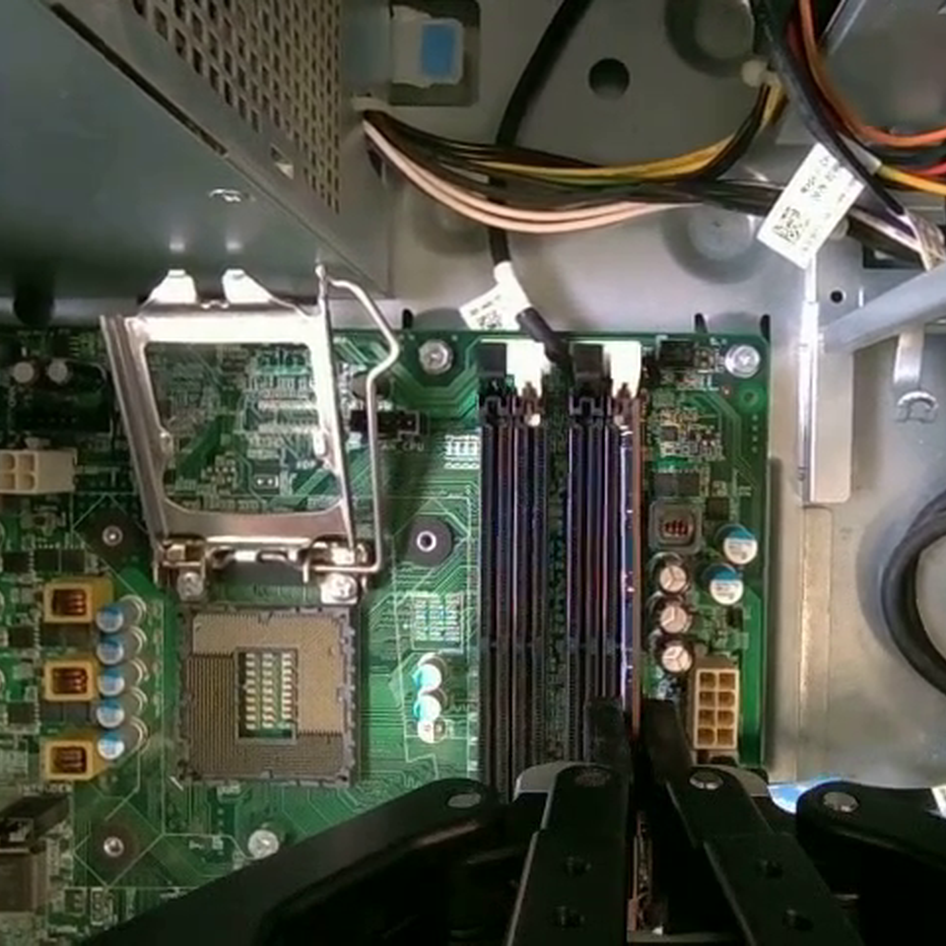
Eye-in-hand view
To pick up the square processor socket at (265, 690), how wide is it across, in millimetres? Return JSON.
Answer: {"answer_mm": 39}
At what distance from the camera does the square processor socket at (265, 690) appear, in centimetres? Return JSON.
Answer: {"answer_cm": 18.3}
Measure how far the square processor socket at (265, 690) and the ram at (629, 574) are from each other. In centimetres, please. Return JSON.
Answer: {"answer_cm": 9.1}
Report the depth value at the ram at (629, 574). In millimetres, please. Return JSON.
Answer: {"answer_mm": 172}
